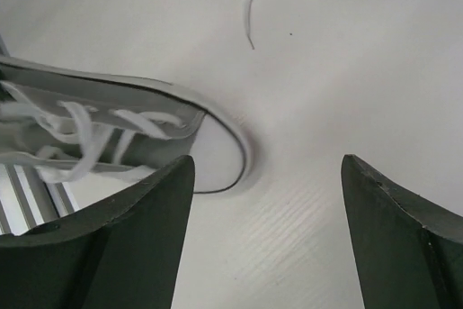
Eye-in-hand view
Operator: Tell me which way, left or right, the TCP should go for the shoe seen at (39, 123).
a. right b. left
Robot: b.
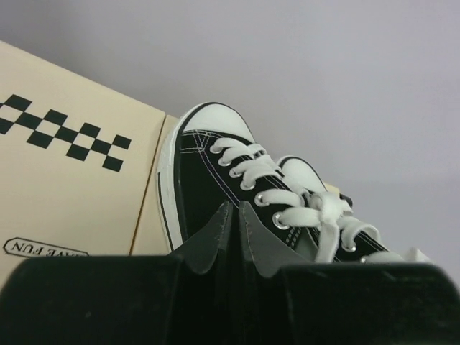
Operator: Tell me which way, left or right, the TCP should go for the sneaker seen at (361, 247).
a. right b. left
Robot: a.
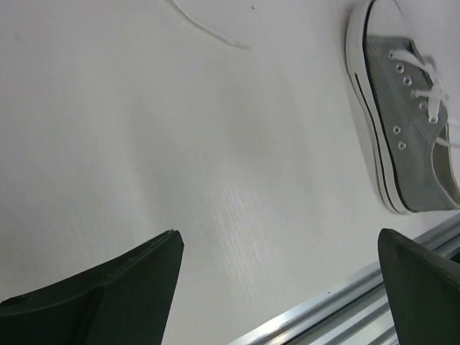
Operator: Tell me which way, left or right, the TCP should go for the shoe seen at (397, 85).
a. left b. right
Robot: b.
